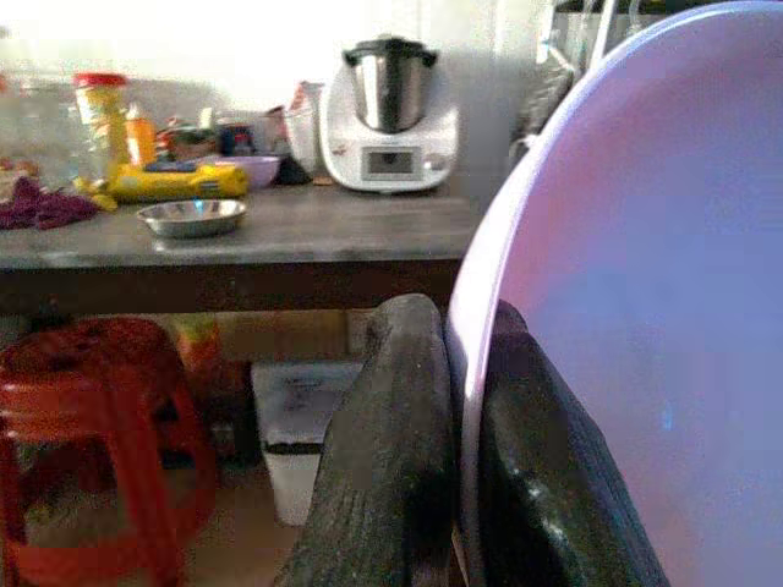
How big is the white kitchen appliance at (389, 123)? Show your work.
Physical span ≈ 28.6 cm
Opposite edges: (389, 38), (389, 191)
Apparent span = 191 − 38 = 153 px
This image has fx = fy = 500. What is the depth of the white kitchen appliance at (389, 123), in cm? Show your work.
Depth = focal length × physical span ÷ apparent span = 500 × 28.6 ÷ 153 = 93.5 cm
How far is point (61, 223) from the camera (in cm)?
77.1
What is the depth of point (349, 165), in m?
0.98
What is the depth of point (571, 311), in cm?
12.3
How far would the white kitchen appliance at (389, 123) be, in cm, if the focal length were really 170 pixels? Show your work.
Depth = focal length × physical span ÷ apparent span = 170 × 28.6 ÷ 153 = 31.8 cm
